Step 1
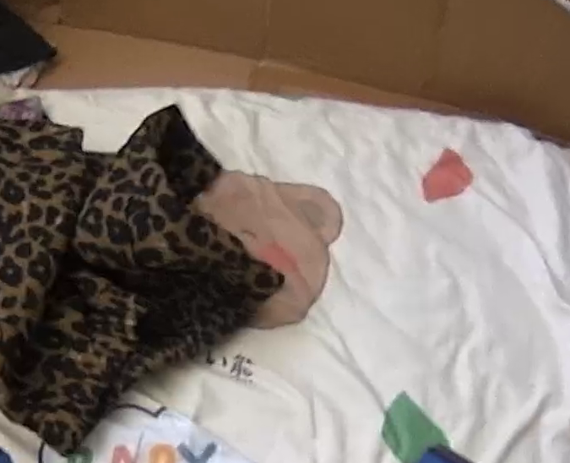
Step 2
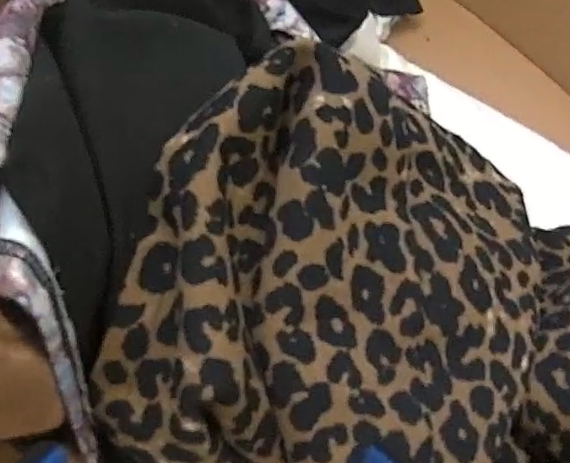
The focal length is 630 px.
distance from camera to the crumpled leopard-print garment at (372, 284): 0.297 m
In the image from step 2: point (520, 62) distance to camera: 0.600 m
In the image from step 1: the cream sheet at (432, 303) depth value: 0.572 m
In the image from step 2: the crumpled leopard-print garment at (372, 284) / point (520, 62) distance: 0.418 m
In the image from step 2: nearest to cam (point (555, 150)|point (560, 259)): Point (560, 259)
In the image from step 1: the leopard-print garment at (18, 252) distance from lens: 0.457 m
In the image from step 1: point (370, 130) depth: 0.704 m
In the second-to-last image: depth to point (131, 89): 0.720 m
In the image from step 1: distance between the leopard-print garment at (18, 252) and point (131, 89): 0.325 m
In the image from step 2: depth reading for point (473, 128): 0.500 m
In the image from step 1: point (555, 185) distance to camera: 0.666 m
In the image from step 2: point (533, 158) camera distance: 0.510 m
